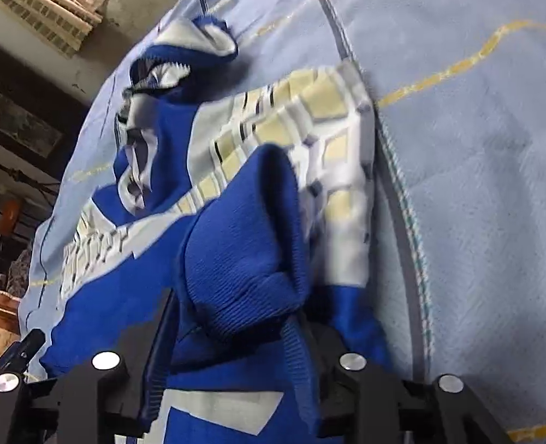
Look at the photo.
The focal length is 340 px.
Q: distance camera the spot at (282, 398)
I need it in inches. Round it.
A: ~5 inches.
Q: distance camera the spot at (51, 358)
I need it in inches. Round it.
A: ~10 inches.
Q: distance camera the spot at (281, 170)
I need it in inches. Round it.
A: ~5 inches.
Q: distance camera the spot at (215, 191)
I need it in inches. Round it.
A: ~8 inches.
